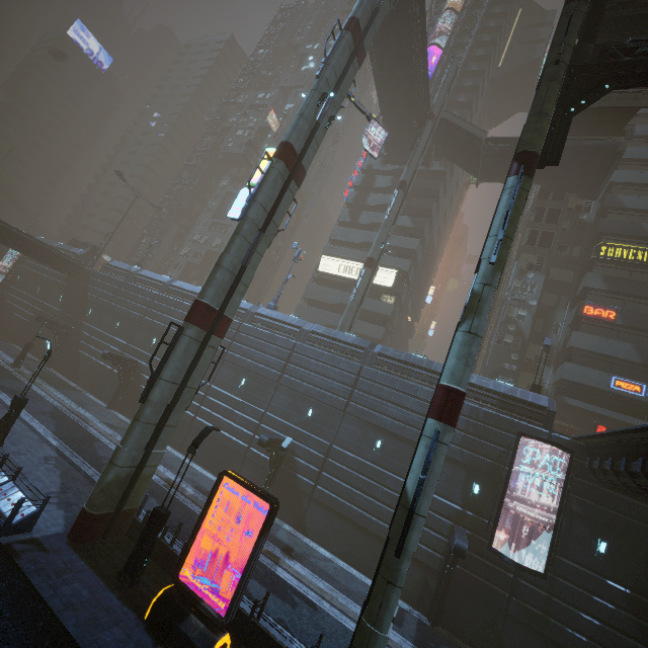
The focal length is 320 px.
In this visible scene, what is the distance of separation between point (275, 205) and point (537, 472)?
2048 centimetres

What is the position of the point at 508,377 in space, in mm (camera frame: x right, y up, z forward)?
(17234, -4958, 30219)

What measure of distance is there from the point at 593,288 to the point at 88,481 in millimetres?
40389

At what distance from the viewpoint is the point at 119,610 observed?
10.2m

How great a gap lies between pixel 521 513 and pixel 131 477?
65.5ft

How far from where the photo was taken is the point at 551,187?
34469mm

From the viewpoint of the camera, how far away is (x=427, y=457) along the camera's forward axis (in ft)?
28.0

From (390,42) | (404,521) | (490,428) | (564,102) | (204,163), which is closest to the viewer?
(404,521)

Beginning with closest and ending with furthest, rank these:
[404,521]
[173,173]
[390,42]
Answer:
[404,521] < [390,42] < [173,173]

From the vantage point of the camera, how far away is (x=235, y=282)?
15.2 meters

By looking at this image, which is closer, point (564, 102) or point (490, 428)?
point (564, 102)

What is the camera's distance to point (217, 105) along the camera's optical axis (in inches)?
2697

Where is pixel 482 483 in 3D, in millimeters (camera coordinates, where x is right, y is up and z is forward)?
(9376, -9436, 19172)

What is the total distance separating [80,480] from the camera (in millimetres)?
16406

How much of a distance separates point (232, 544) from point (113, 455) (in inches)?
318

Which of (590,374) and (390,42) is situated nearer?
(590,374)

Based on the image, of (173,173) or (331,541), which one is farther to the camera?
(173,173)

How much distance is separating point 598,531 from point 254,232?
23.2 metres

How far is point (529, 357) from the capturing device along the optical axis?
3177 centimetres

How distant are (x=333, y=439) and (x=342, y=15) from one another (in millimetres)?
85008

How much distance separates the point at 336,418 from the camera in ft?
76.9

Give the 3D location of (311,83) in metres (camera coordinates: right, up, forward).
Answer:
(-2.44, 46.41, 62.53)

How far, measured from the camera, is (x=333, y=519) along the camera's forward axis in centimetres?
2112
